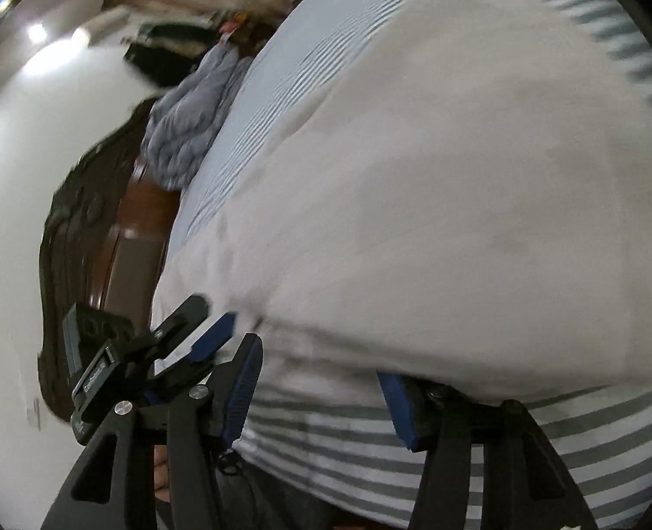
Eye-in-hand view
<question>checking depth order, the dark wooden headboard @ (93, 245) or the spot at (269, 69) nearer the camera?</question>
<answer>spot at (269, 69)</answer>
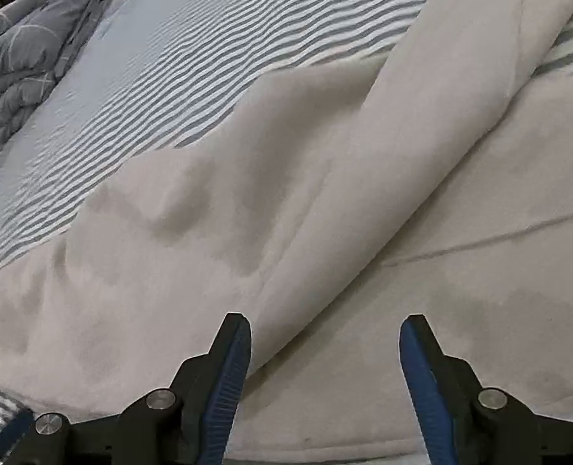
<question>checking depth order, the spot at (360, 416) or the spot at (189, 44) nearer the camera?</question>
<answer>spot at (360, 416)</answer>
